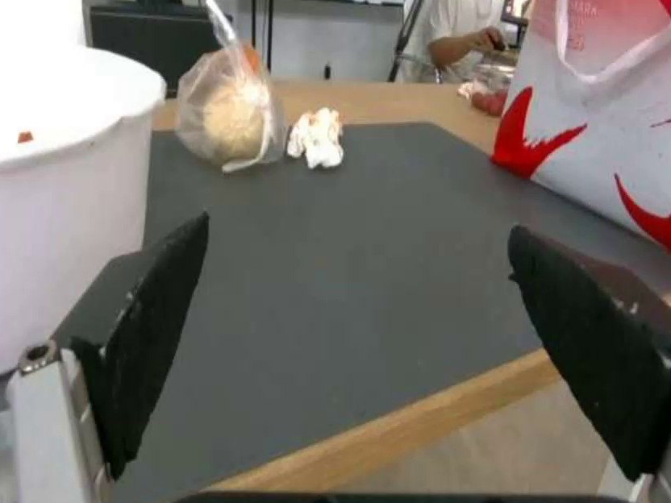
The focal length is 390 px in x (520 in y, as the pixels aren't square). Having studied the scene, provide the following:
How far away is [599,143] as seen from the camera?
15.76 inches

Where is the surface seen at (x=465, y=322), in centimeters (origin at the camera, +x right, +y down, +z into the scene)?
(8.9, 3.6, 26.9)

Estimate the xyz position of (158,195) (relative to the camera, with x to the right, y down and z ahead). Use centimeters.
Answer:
(-15.8, -3.8, 34.3)

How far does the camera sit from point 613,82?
37.2 cm

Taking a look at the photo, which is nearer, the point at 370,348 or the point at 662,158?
the point at 370,348

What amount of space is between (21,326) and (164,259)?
0.132 meters

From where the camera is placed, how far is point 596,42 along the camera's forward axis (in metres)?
0.373

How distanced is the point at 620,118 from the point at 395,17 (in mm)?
3348

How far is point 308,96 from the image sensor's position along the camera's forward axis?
27.51 inches

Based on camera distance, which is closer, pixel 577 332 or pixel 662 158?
pixel 577 332

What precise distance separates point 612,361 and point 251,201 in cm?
30.9

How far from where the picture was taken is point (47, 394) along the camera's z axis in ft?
0.212

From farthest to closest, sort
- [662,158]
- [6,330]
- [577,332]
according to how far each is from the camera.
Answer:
[662,158]
[6,330]
[577,332]

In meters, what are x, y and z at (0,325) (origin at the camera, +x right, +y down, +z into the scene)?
(-0.149, 0.025, 0.169)

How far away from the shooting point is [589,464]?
1.172 metres

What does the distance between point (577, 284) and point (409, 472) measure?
107.7 cm

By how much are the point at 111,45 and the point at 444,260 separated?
0.486m

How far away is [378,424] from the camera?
202 mm

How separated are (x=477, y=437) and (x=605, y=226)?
892 mm

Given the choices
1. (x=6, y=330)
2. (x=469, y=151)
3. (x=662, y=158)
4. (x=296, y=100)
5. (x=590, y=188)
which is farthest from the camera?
(x=296, y=100)

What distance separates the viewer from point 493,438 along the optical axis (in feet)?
3.875

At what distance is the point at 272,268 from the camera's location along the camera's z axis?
0.937 feet

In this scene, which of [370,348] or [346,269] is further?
[346,269]
